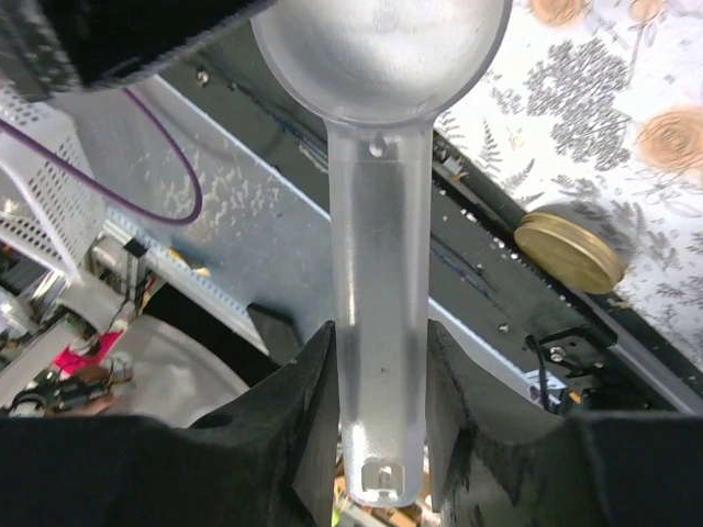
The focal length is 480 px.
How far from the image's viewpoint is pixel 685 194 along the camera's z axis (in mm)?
275

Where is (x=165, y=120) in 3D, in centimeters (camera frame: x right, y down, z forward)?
(-18.5, -14.3, 48.9)

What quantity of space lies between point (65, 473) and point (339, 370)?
0.331ft

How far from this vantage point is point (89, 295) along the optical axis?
3.096 ft

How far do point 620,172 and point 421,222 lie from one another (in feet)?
0.758

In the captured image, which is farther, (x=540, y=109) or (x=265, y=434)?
(x=540, y=109)

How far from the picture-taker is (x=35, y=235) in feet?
2.328

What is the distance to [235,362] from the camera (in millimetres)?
961

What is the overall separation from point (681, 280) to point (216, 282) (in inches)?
23.51

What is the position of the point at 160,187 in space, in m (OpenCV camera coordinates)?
(-0.232, -0.093, 0.599)

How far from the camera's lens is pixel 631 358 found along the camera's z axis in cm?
41.0

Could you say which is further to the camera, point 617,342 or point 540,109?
point 617,342

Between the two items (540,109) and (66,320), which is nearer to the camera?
(540,109)

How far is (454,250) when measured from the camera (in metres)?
0.419

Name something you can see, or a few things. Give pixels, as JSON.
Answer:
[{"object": "clear scoop", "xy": [381, 220]}]

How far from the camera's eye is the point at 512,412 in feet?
0.242

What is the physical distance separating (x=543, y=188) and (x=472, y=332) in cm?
20.7

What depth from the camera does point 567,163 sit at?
11.85 inches
